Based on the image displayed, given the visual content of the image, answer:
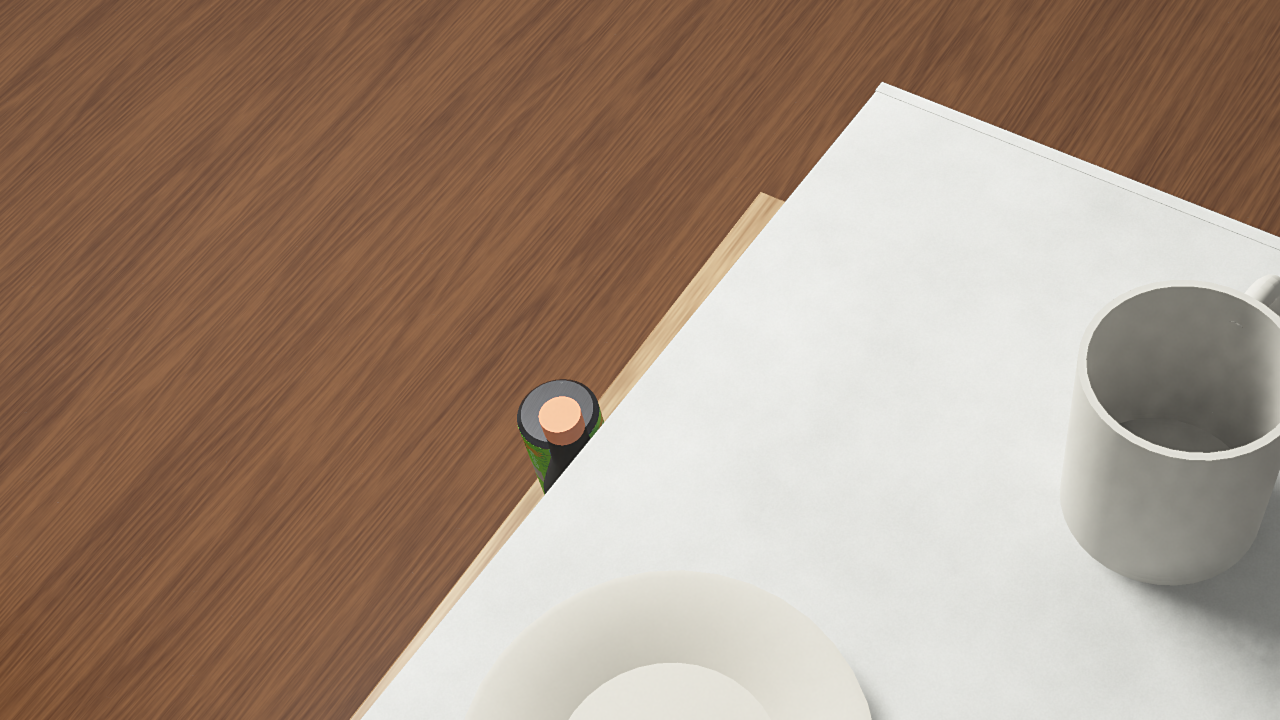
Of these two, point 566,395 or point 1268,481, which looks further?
point 566,395

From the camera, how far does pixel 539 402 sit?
4.098 feet

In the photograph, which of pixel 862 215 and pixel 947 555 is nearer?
pixel 947 555

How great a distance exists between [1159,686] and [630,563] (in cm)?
21.2

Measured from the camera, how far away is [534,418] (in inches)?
48.86

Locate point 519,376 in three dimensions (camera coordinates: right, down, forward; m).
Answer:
(-0.174, 0.024, 2.274)

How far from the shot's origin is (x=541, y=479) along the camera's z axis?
1285 mm

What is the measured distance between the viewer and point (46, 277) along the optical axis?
2.524 meters

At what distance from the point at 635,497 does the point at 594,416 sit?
22.20 inches

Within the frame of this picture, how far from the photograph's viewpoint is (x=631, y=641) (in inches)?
24.62

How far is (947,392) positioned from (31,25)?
103.06 inches

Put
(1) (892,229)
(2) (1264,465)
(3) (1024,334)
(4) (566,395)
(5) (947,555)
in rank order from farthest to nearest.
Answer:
(4) (566,395)
(1) (892,229)
(3) (1024,334)
(5) (947,555)
(2) (1264,465)

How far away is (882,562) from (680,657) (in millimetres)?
91

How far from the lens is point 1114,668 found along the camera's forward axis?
0.599 meters

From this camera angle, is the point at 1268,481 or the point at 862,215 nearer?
the point at 1268,481

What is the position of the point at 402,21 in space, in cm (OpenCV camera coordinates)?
(-41.4, -59.0, 275.1)

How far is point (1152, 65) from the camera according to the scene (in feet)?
7.997

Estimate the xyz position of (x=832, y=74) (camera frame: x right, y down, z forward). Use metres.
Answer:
(0.308, -0.457, 2.526)

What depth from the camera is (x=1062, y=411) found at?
2.187 feet

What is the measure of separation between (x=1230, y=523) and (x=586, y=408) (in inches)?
27.91

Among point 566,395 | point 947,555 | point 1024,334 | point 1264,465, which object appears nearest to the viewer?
point 1264,465

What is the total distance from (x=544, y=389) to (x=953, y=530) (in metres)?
0.648

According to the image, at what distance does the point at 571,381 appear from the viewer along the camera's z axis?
1257 millimetres
